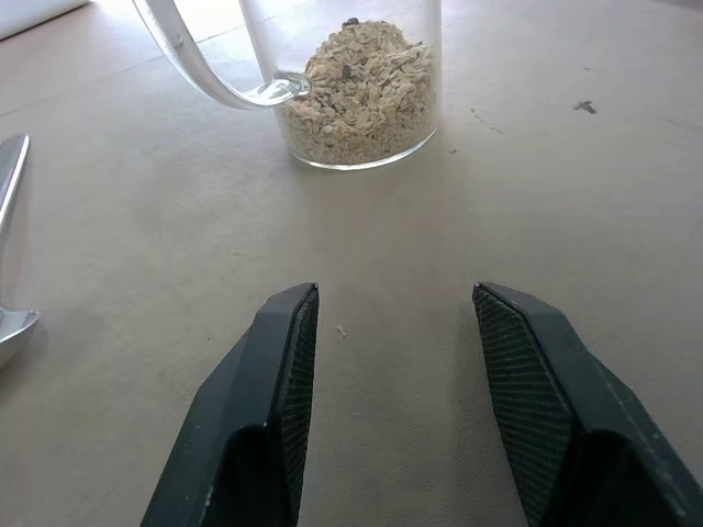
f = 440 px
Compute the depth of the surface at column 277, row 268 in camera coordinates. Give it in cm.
13.7 cm

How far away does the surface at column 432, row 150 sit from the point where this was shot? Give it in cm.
16.5 cm

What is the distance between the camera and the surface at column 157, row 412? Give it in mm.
109 mm

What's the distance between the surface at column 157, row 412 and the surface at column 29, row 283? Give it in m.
0.083 m

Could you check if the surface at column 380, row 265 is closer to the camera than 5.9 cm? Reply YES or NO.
NO

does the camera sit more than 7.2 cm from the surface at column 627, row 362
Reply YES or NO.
YES

